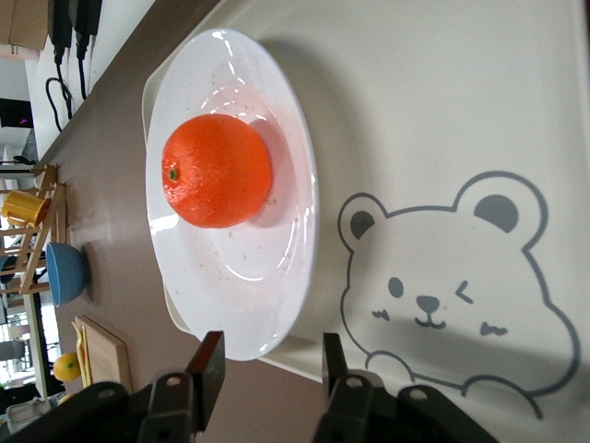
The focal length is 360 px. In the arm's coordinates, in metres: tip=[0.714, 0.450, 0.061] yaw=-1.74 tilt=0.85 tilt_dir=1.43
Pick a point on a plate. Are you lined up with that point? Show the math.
Plate: at (230, 304)
Spot straight below the gripper: (361, 315)
Gap right in the picture ~ -0.114 m
Gap up in the picture ~ -0.020 m, ignoring height (the point only appears above the landing spot because of the viewpoint)
Picture right, in the arm's axes = (cos(yaw), sin(yaw)) = (cos(-1.74), sin(-1.74)) = (-0.168, -0.986)
Picture up, in the arm's axes = (-sin(yaw), cos(yaw)) = (0.986, -0.168)
Move = gap right * picture right + gap up * picture up = -0.114 * (-0.168, -0.986) + (-0.020) * (0.986, -0.168) = (-0.001, 0.116) m
Target = tip + move = (0.714, 0.450) + (-0.001, 0.116) = (0.713, 0.566) m
Distance to move = sqrt((-0.001)**2 + 0.116**2) = 0.116 m
Lined up (within 0.02 m)? 0.116 >= 0.02, so no
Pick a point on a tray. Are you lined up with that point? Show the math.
Tray: at (442, 138)
Spot straight below the gripper: (361, 315)
Gap right in the picture ~ 0.043 m
Gap up in the picture ~ 0.097 m
Picture right, in the arm's axes = (cos(yaw), sin(yaw)) = (cos(-1.74), sin(-1.74)) = (-0.168, -0.986)
Picture up, in the arm's axes = (-sin(yaw), cos(yaw)) = (0.986, -0.168)
Move = gap right * picture right + gap up * picture up = 0.043 * (-0.168, -0.986) + 0.097 * (0.986, -0.168) = (0.088, -0.059) m
Target = tip + move = (0.714, 0.450) + (0.088, -0.059) = (0.802, 0.391) m
Distance to move = sqrt(0.088**2 + (-0.059)**2) = 0.106 m
Lined up (within 0.02 m)? 0.106 >= 0.02, so no
